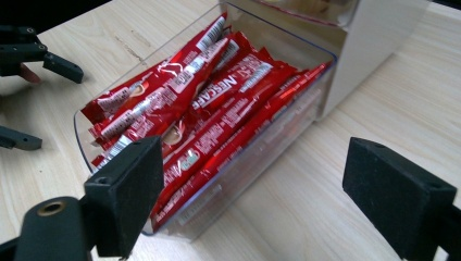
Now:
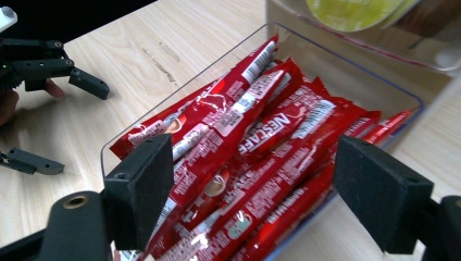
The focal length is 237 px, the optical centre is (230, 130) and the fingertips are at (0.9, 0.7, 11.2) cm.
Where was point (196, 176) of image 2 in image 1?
[153, 124]
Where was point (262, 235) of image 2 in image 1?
[207, 165]
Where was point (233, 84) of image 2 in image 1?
[188, 53]
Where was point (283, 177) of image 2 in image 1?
[226, 122]
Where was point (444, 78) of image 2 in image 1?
[343, 34]
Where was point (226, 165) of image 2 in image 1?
[182, 119]
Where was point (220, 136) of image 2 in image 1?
[174, 93]
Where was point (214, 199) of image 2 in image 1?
[172, 147]
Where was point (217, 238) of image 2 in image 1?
[171, 170]
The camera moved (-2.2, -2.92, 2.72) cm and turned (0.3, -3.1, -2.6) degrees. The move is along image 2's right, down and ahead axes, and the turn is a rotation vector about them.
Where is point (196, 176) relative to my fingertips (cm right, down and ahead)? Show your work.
Same point in image 1: (153, 124)
Lens distortion: small
Without the rotation = (153, 124) rotated by (-0.3, 3.1, 2.6) degrees = (167, 122)
Disparity in y = 122 - 176 = -54 px
Pixels from centre = 122 - 130 = -8 px
Depth = (focal length * move down - pixels from centre * move ahead) / disparity = (237 * (-2.92) - (-8) * 2.72) / (-54) = (-692.04 - (-21.76)) / (-54) = -670.28 / (-54) = 12.4 cm
Right of the camera = (x - centre x) * depth / focal length = (196 - 230) * 12.4 / 237 = -1.8 cm
Down from the camera = (y - centre y) * depth / focal length = (176 - 130) * 12.4 / 237 = 2.4 cm
Offset = (right, down, depth) - fingertips = (-1.8, 2.4, 12.4) - (0.9, 0.7, 11.2) = (-2.7, 1.7, 1.2) cm
Between the fingers? no
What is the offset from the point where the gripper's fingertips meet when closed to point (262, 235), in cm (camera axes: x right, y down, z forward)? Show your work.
Same point in image 1: (207, 165)
Lens distortion: small
Without the rotation = (207, 165) rotated by (-0.3, 3.1, 2.6) degrees = (218, 165)
Disparity in y = 165 - 235 = -70 px
Pixels from centre = 165 - 130 = 35 px
Depth = (focal length * move down - pixels from centre * move ahead) / disparity = (237 * (-2.92) - 35 * 2.72) / (-70) = (-692.04 - 95.2) / (-70) = -787.24 / (-70) = 11.2 cm
Right of the camera = (x - centre x) * depth / focal length = (262 - 230) * 11.2 / 237 = 1.5 cm
Down from the camera = (y - centre y) * depth / focal length = (235 - 130) * 11.2 / 237 = 5.0 cm
Offset = (right, down, depth) - fingertips = (1.5, 5.0, 11.2) - (0.9, 0.7, 11.2) = (0.6, 4.3, 0.0) cm
Between the fingers? no
